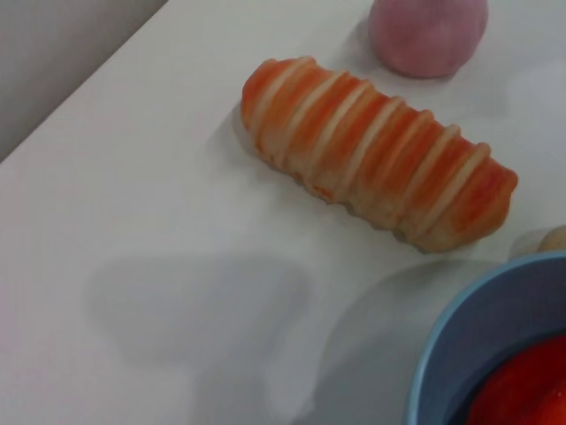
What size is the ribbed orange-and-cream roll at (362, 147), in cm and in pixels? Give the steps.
Actual size ≈ 14.3 cm
Endpoints: (243, 88), (504, 219)
Apparent size = √((504 − 243)² + (219 − 88)²) = 292 px
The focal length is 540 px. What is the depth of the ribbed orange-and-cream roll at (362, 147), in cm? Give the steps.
Distance from the camera = focal length × actual size / apparent size = 540 × 14.3 / 292 = 26.4 cm
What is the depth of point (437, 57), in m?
0.29
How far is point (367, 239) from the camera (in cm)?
27.3
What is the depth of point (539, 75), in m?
0.31
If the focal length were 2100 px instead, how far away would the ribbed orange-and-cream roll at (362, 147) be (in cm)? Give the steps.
Distance from the camera = focal length × actual size / apparent size = 2100 × 14.3 / 292 = 102.8 cm
